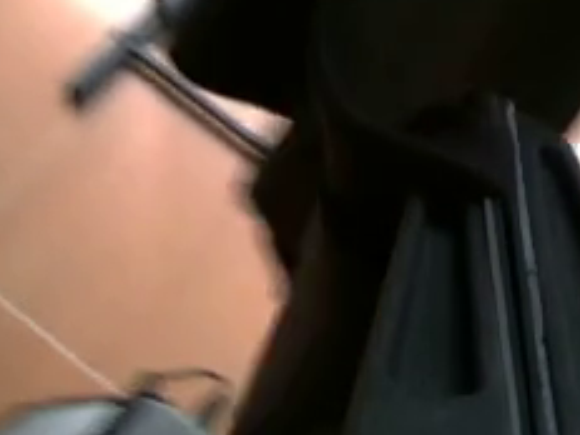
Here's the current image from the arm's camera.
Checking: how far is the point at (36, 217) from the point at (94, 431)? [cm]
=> 41.2 cm
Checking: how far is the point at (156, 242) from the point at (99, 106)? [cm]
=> 23.7 cm
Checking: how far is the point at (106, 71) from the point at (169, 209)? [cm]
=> 24.1 cm
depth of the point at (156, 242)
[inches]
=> About 48.0 in from the camera.
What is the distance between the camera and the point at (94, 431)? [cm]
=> 92.6 cm or so.
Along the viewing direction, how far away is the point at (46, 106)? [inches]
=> About 50.8 in from the camera.
